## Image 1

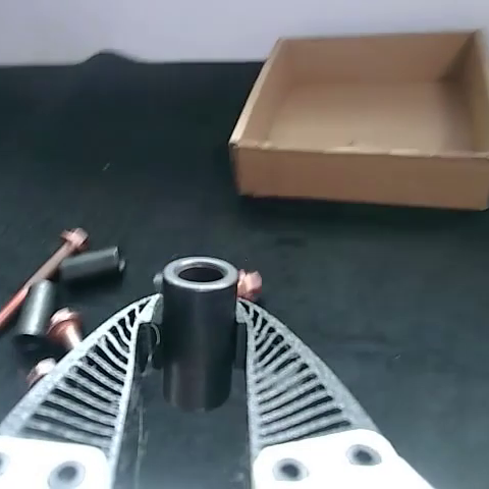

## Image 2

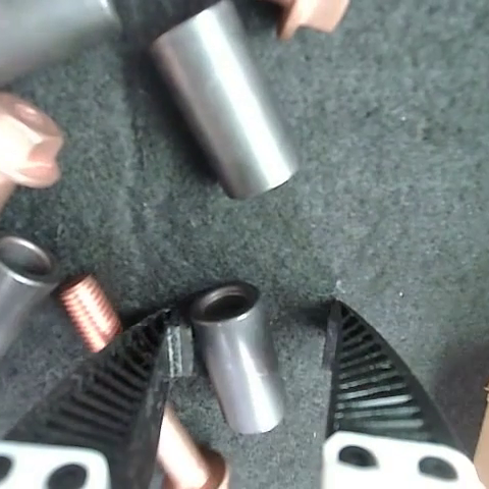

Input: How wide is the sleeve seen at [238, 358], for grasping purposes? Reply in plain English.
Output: That'd be about 2 cm.
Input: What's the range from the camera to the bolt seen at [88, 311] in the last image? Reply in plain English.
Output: 12 cm.
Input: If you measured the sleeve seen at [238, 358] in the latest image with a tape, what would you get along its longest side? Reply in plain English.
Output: Estimated 4 cm.
